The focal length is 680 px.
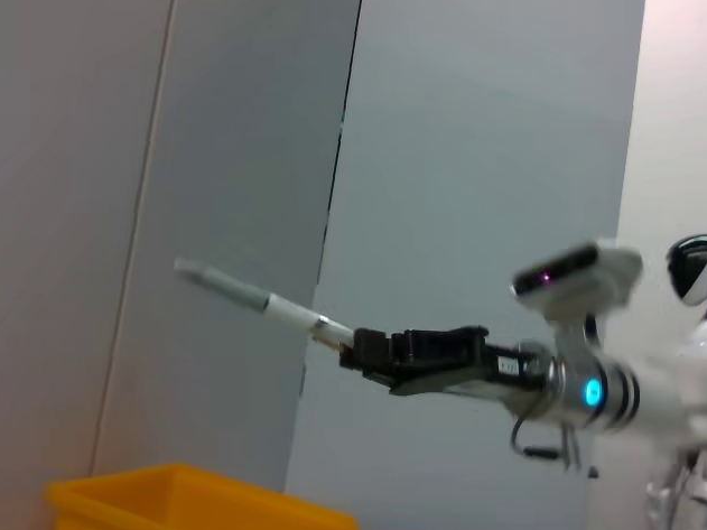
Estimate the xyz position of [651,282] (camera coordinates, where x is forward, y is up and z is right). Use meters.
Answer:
(2.512, -0.065, 1.081)

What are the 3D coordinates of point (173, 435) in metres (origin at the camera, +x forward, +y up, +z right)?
(0.655, -0.164, -0.173)

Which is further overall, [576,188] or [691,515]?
[691,515]

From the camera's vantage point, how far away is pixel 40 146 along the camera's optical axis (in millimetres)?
472

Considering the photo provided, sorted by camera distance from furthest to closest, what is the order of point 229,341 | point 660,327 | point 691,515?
point 660,327 > point 691,515 > point 229,341

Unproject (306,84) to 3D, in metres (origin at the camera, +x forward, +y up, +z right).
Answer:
(0.837, 0.221, -0.058)

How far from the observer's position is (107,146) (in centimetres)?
53.1

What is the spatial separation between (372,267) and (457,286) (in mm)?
119

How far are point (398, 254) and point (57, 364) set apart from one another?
20.39 inches

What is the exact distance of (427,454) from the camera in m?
0.914

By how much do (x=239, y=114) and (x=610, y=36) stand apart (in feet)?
1.826

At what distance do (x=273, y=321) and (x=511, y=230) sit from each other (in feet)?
1.153

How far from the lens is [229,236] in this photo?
70.6 cm

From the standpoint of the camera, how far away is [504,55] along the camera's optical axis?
3.133 ft

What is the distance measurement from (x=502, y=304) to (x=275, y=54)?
441mm

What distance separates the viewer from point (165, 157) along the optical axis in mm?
599

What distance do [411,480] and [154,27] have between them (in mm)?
641

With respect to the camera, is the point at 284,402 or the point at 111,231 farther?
the point at 284,402

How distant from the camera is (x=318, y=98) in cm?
87.4

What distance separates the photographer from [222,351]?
71.9cm

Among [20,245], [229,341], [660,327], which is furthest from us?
[660,327]

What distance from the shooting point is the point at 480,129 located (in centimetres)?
94.7

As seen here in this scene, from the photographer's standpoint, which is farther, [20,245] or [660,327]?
[660,327]
